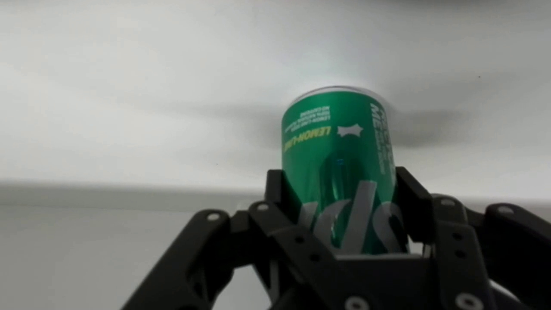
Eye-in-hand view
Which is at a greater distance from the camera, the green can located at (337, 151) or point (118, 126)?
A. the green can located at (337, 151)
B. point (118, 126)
B. point (118, 126)
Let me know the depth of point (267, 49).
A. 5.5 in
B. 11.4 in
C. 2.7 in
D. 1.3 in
A. 5.5 in
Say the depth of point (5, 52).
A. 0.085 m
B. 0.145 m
B. 0.145 m
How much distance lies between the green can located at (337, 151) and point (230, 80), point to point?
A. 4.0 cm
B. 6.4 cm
B. 6.4 cm
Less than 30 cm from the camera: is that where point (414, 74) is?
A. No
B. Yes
B. Yes
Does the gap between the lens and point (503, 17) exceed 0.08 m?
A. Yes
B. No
A. Yes
